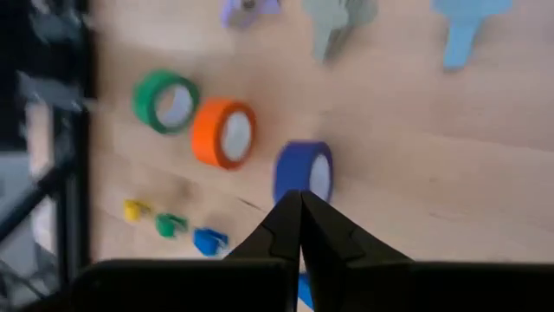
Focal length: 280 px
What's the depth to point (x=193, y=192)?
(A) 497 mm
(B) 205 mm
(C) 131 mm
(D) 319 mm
D
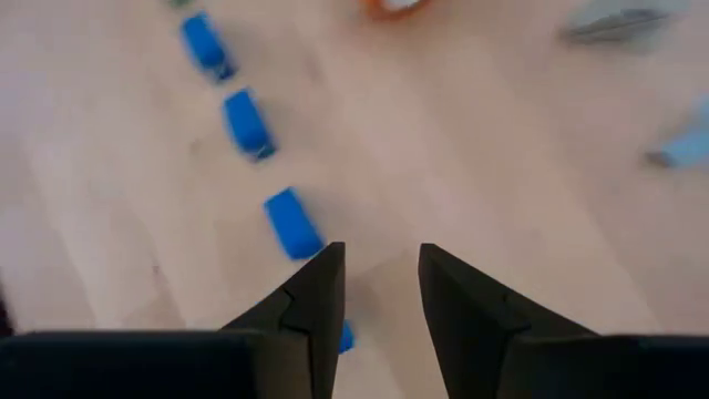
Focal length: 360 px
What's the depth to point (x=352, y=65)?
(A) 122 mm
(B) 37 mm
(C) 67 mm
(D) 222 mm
D
